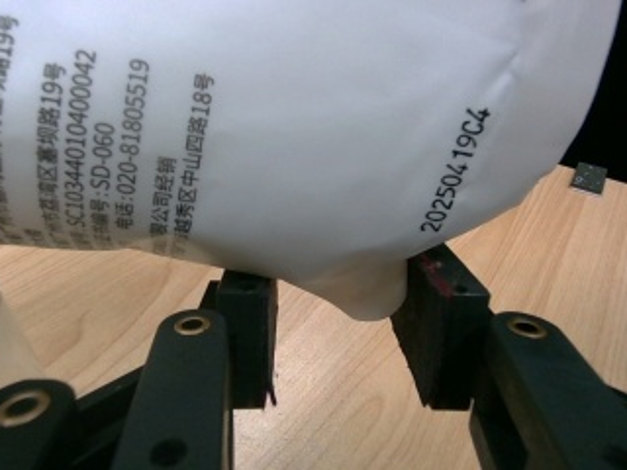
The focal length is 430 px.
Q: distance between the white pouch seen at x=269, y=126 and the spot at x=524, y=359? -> 5.0 centimetres.
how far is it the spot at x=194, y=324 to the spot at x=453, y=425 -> 13.4 centimetres.
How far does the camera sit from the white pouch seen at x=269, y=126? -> 6.1 centimetres.
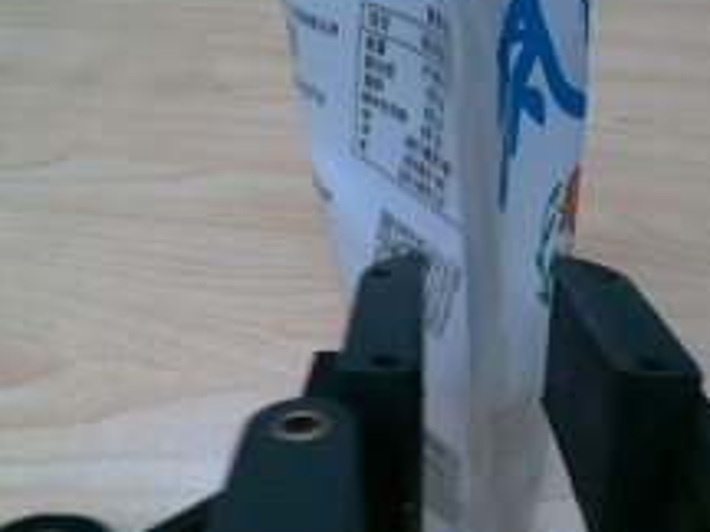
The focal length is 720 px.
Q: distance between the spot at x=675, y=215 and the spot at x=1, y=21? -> 37.2 centimetres.
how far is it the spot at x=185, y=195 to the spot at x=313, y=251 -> 6.3 centimetres.
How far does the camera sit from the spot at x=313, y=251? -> 24.6 centimetres.
